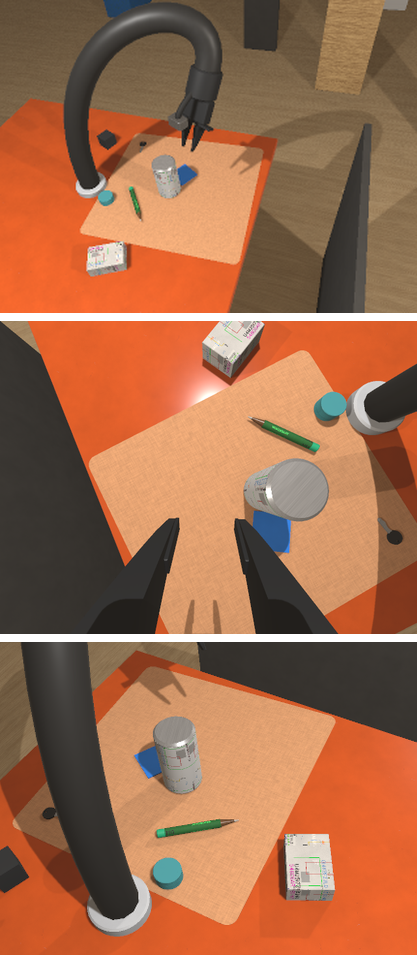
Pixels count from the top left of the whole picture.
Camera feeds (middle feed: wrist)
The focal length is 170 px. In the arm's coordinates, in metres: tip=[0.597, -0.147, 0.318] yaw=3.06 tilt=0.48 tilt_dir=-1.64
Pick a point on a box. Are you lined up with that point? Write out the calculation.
Box: at (231, 344)
Where the gripper would land: (208, 501)
Gap right in the image ≈ 0.035 m
Gap up in the image ≈ 0.259 m
Image right, in the arm's axes = (cos(yaw), sin(yaw)) = (cos(3.06), sin(3.06)) = (-0.997, 0.082)
Image up, in the arm's axes = (-sin(yaw), cos(yaw)) = (-0.082, -0.997)
Move = gap right × image right + gap up × image up = 0.035 × (-0.997, 0.082) + 0.259 × (-0.082, -0.997) = (-0.056, -0.255) m
Goal = tip + move = (0.597, -0.147) + (-0.056, -0.255) = (0.541, -0.402) m
Length of the move = √((-0.056)² + (-0.255)²) = 0.261 m
Lined up (within 0.02 m)? 0.261 ≥ 0.02, so no
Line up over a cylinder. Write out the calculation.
Cylinder: at (329, 406)
Where the gripper would land: (208, 501)
Gap right in the image ≈ 0.202 m
Gap up in the image ≈ 0.160 m
Image right, in the arm's axes = (cos(yaw), sin(yaw)) = (cos(3.06), sin(3.06)) = (-0.997, 0.082)
Image up, in the arm's axes = (-sin(yaw), cos(yaw)) = (-0.082, -0.997)
Move = gap right × image right + gap up × image up = 0.202 × (-0.997, 0.082) + 0.160 × (-0.082, -0.997) = (-0.215, -0.143) m
Goal = tip + move = (0.597, -0.147) + (-0.215, -0.143) = (0.382, -0.290) m
Length of the move = √((-0.215)² + (-0.143)²) = 0.258 m
Lined up already (within 0.02 m)? 0.258 ≥ 0.02, so no
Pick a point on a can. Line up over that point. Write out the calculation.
Can: at (288, 490)
Where the gripper would land: (208, 501)
Gap right in the image ≈ 0.083 m
Gap up in the image ≈ 0.018 m
Image right, in the arm's axes = (cos(yaw), sin(yaw)) = (cos(3.06), sin(3.06)) = (-0.997, 0.082)
Image up, in the arm's axes = (-sin(yaw), cos(yaw)) = (-0.082, -0.997)
Move = gap right × image right + gap up × image up = 0.083 × (-0.997, 0.082) + 0.018 × (-0.082, -0.997) = (-0.084, -0.011) m
Goal = tip + move = (0.597, -0.147) + (-0.084, -0.011) = (0.513, -0.158) m
Length of the move = √((-0.084)² + (-0.011)²) = 0.085 m
Lined up already (within 0.02 m)? 0.085 ≥ 0.02, so no
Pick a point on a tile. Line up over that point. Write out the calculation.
Tile: at (273, 530)
Where the gripper would land: (208, 501)
Gap right in the image ≈ 0.110 m
Gap up in the image ≈ -0.047 m
Image right, in the arm's axes = (cos(yaw), sin(yaw)) = (cos(3.06), sin(3.06)) = (-0.997, 0.082)
Image up, in the arm's axes = (-sin(yaw), cos(yaw)) = (-0.082, -0.997)
Move = gap right × image right + gap up × image up = 0.110 × (-0.997, 0.082) + (-0.047) × (-0.082, -0.997) = (-0.106, 0.056) m
Goal = tip + move = (0.597, -0.147) + (-0.106, 0.056) = (0.491, -0.091) m
Length of the move = √((-0.106)² + 0.056²) = 0.120 m
Lined up already (within 0.02 m)? 0.120 ≥ 0.02, so no
